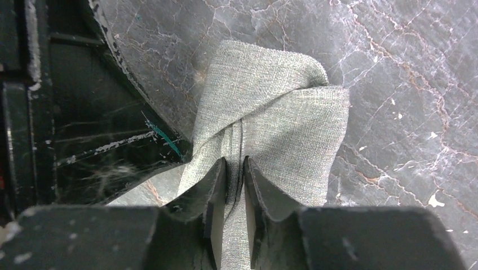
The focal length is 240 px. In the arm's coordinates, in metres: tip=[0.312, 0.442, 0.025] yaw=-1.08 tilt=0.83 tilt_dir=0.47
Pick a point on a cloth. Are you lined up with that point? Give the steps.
Cloth: at (233, 163)
Going straight down, the gripper lands at: (235, 163)
Error right in the picture ≈ -0.001 m
Error up in the picture ≈ 0.000 m
Picture right, in the arm's axes = (cos(yaw), sin(yaw)) = (cos(-1.08), sin(-1.08)) = (0.471, -0.882)
Picture up, in the arm's axes = (-sin(yaw), cos(yaw)) = (0.882, 0.471)
Move = error right × picture right + error up × picture up = -0.001 × (0.471, -0.882) + 0.000 × (0.882, 0.471) = (0.000, 0.001) m
New position = tip + move = (0.312, 0.442) + (0.000, 0.001) = (0.312, 0.443) m
Length of the move = √(0.000² + 0.001²) = 0.001 m
Lined up (within 0.02 m)? 0.001 < 0.02, so yes
